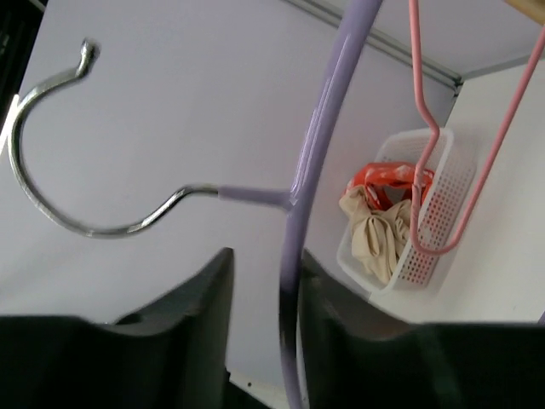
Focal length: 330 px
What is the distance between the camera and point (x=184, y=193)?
Depth: 80.5 centimeters.
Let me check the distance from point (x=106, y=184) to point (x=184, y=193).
Around 17.7 centimeters, point to point.
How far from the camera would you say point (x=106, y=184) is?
Close to 77.1 centimeters.
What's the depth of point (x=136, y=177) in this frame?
The camera is 78.0 centimeters from point (x=136, y=177).
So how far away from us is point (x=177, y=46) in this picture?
It's roughly 74.7 centimeters from the lens.
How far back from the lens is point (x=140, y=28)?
72.8 centimeters from the camera.
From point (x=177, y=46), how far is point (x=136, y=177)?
Around 31.3 centimeters.
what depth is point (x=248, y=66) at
Its depth is about 78.1 centimeters.
